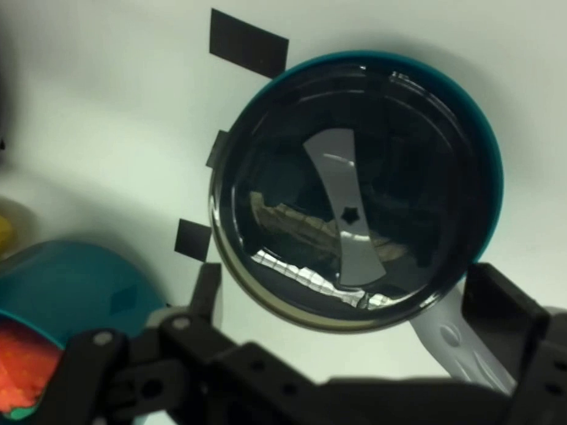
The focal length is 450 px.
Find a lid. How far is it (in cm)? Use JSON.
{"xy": [356, 179], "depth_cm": 17.8}
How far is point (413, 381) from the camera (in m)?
0.097
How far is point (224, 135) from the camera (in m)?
0.211
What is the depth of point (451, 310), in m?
0.197
